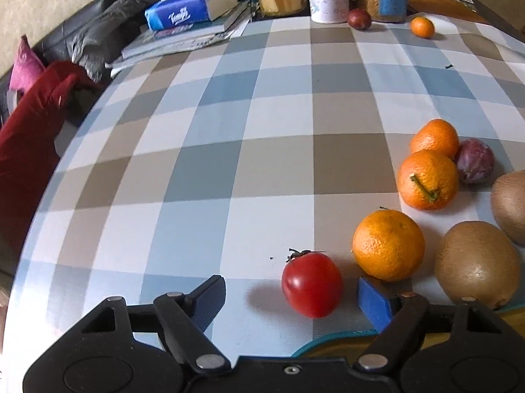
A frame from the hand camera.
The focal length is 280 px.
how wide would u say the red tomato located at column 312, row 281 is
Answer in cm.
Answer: 3.4 centimetres, roughly.
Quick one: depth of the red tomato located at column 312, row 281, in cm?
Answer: 14.2 centimetres, roughly.
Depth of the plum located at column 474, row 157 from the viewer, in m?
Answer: Approximately 0.171 metres.
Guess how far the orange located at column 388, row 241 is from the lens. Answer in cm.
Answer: 14.1 centimetres or so.
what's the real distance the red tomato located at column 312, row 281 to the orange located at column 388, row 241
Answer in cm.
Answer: Just about 4.6 centimetres.
